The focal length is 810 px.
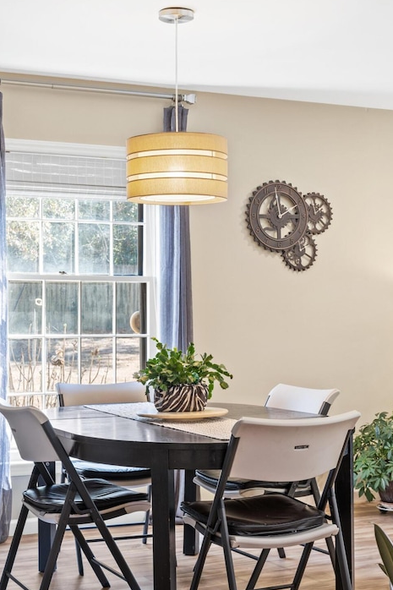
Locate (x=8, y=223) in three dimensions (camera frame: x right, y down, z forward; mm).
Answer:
(-1150, -435, 4962)

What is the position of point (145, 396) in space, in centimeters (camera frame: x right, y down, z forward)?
(-29, 58, 465)

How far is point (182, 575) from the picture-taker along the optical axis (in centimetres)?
393

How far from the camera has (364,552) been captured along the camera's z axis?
14.4ft

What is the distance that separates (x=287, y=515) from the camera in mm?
3091

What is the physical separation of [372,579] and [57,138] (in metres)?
3.06

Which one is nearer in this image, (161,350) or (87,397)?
(161,350)

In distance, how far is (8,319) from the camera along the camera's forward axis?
495 cm

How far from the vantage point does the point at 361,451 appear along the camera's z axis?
17.7 ft

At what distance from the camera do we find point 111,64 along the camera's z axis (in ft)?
15.6

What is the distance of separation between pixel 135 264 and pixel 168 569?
2644 millimetres

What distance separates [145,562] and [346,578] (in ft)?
4.49

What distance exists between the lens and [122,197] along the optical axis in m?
5.17

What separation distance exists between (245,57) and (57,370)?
218 centimetres

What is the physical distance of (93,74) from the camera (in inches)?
195

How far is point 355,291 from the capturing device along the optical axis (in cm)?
579

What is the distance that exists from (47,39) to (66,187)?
1.00m

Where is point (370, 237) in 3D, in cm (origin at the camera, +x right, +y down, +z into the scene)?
(124, -41, 585)

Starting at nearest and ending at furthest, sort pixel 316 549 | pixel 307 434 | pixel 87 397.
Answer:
pixel 307 434 → pixel 316 549 → pixel 87 397

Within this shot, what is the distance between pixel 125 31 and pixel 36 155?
1095 mm

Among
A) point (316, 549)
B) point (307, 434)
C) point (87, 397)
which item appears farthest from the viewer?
point (87, 397)

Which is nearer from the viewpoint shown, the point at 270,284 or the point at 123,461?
the point at 123,461
